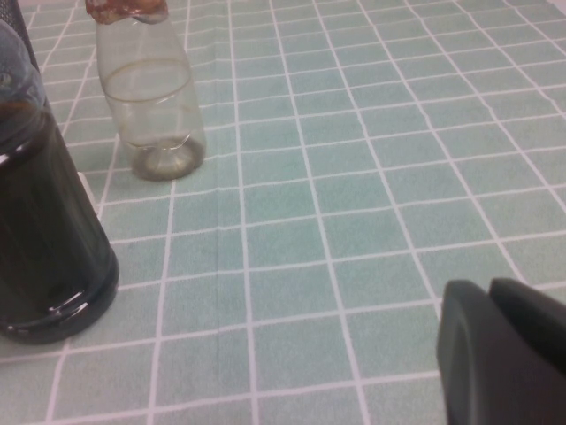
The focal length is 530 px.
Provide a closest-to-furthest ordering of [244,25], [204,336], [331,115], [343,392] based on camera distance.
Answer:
[343,392], [204,336], [331,115], [244,25]

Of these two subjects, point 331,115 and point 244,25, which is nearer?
point 331,115

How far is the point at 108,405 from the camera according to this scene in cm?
25.7

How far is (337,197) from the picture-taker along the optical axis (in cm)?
35.8

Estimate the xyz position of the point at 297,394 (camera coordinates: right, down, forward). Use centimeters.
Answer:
(0.8, 8.0, 25.3)

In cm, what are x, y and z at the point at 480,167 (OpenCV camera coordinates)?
(13.6, -3.9, 37.0)

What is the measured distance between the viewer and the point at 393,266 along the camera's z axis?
30.9 cm

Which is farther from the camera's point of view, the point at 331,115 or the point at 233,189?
the point at 331,115

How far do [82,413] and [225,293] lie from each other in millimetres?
93

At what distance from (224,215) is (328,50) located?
0.820ft

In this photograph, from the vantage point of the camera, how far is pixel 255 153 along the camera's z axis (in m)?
0.405

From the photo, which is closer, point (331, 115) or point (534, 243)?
point (534, 243)

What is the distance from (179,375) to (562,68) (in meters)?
0.407

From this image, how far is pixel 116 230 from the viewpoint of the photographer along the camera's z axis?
0.351 meters

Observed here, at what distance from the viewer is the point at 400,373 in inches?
10.13

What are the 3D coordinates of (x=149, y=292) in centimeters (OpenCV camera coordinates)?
(-7.5, 3.9, 30.9)

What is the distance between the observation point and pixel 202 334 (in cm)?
28.3

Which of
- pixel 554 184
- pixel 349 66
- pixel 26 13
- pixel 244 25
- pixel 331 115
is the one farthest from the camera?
pixel 26 13

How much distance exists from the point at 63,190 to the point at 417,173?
229 mm

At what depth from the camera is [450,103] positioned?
43.5 centimetres

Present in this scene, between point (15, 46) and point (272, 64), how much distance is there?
318mm

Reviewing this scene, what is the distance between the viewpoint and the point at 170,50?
33.6 centimetres

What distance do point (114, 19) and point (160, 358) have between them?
0.630ft
